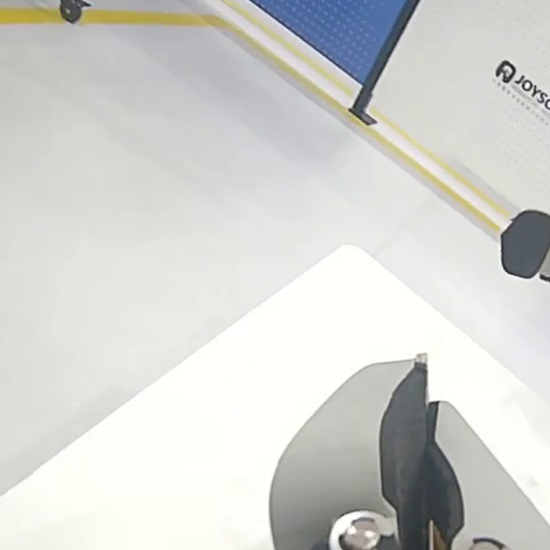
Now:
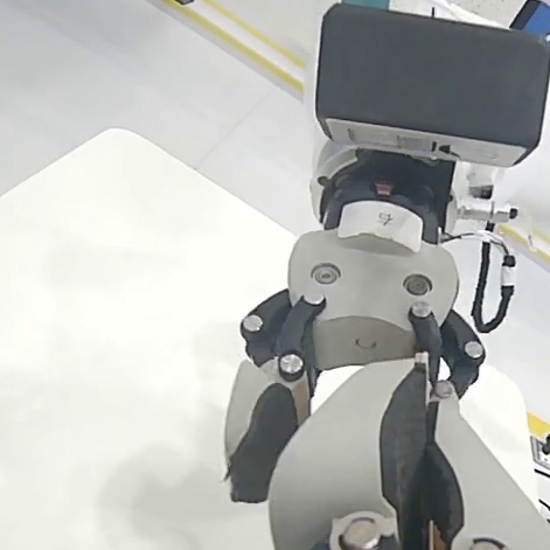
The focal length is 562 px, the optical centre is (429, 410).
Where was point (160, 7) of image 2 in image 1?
[350, 127]
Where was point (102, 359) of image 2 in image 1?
hidden
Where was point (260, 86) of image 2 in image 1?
[425, 197]
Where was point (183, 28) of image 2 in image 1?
[366, 145]
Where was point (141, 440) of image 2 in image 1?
hidden
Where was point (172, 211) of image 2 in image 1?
[382, 316]
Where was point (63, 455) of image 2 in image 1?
hidden
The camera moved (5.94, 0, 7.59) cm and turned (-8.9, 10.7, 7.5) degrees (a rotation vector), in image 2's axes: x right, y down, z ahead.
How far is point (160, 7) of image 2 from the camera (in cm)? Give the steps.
Match in image 1: (350, 127)
Lens distortion: too large to triangulate
Estimated depth ≈ 235.7 cm
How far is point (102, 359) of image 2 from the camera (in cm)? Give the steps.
Match in image 1: hidden, so can't triangulate
Estimated depth ≈ 40.8 cm
